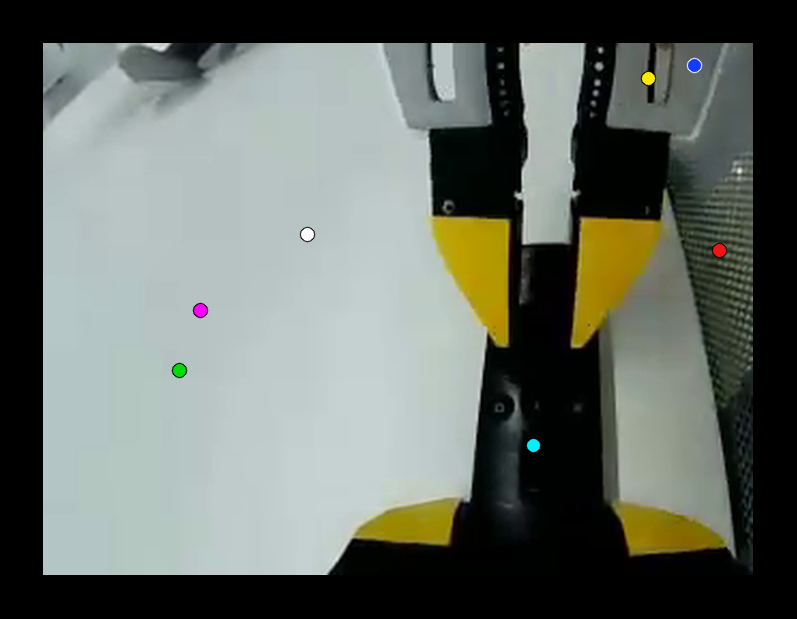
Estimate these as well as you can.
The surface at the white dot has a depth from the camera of 22.6 centimeters.
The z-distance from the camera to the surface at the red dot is 16.0 centimeters.
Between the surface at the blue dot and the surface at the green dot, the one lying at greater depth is the surface at the green dot.
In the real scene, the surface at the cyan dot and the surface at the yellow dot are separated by 10.5 centimeters, point to point.
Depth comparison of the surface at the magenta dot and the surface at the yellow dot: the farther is the surface at the magenta dot.
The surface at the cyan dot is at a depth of 12.5 centimeters.
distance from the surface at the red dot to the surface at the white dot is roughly 19.7 centimeters
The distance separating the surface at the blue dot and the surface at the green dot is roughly 22.6 centimeters.
